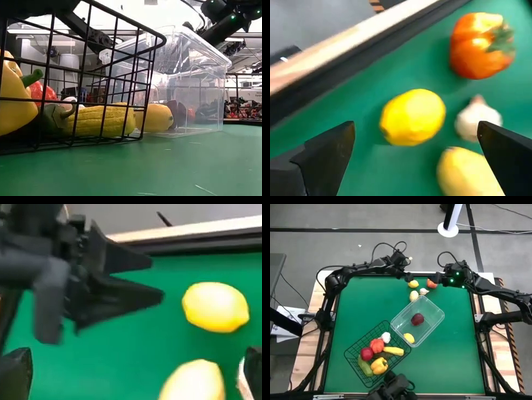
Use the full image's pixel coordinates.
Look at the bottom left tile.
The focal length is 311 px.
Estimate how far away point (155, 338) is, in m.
0.380
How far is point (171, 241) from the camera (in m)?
0.392
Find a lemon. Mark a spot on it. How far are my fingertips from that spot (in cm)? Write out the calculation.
Where the fingertips would meet: pixel (144, 361), depth ~ 10.9 cm
Lemon: pixel (215, 307), depth ~ 28.6 cm
Forward = object depth - fingertip depth = 28.6 - 10.9 = 17.7 cm
Right of the fingertips ~ 8.4 cm
Down from the fingertips ~ -2.0 cm
Total distance = sqrt(forward**2 + right**2 + down**2) = sqrt(17.7**2 + 8.4**2 + (-2.0)**2) = 19.7 cm
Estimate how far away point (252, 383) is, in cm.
10.3
